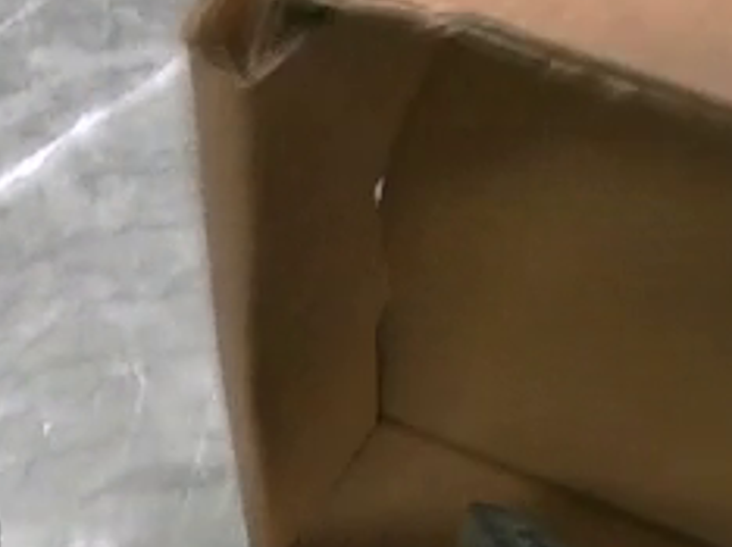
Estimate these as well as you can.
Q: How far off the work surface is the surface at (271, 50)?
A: approx. 126 mm
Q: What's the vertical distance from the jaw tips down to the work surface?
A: approx. 51 mm
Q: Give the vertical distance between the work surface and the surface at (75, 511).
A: approx. 0 mm
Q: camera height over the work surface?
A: approx. 197 mm
